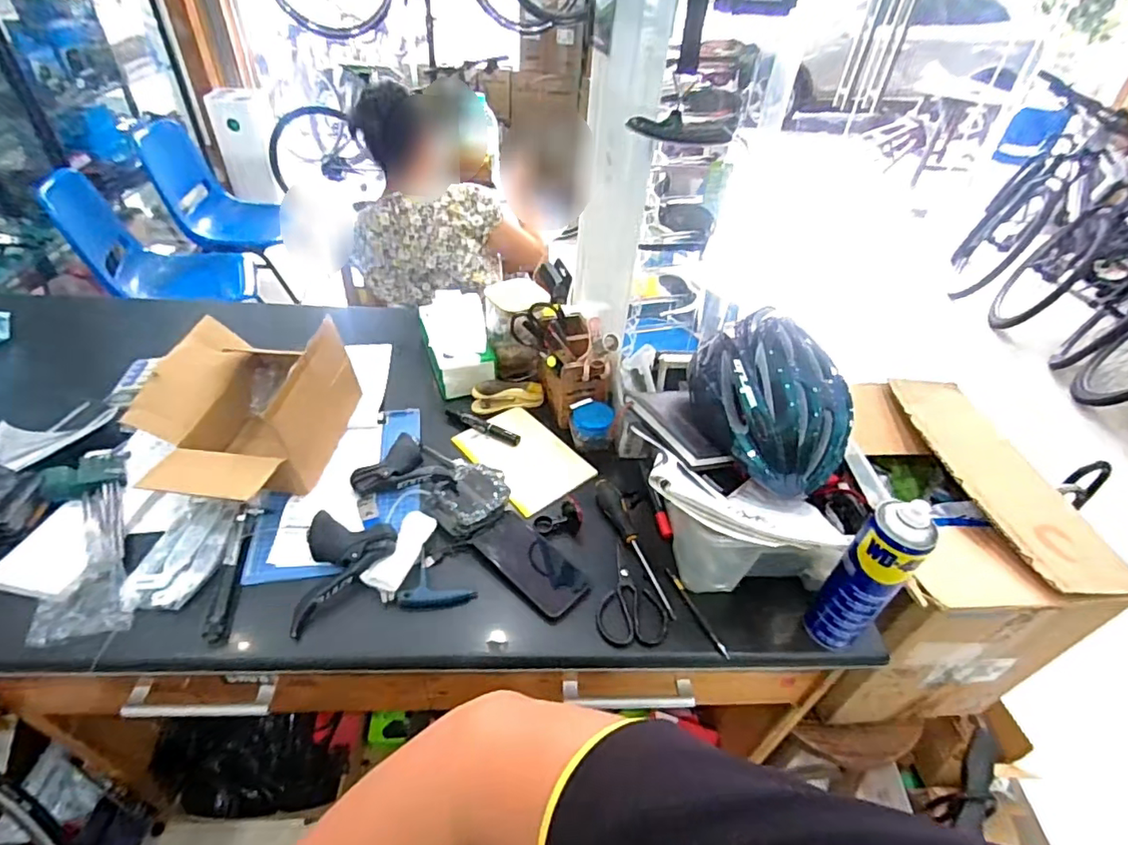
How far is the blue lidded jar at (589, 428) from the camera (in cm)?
92.9
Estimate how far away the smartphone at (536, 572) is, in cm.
75.5
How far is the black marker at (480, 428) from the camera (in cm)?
95.0
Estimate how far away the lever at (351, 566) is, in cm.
71.7
